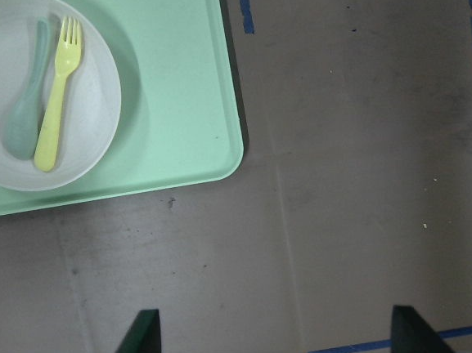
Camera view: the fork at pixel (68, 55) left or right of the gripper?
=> left
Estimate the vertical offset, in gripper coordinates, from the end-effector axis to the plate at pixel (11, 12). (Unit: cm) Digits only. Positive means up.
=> 20.3
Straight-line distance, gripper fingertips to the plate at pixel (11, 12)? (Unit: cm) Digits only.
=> 40.9
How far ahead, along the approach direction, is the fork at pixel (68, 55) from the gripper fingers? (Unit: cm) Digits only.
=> 25.3
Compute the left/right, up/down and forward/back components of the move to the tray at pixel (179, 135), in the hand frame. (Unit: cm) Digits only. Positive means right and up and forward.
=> [-8.4, 7.8, 26.4]
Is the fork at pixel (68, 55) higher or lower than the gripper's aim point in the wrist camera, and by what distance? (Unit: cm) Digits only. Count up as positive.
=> 16.0
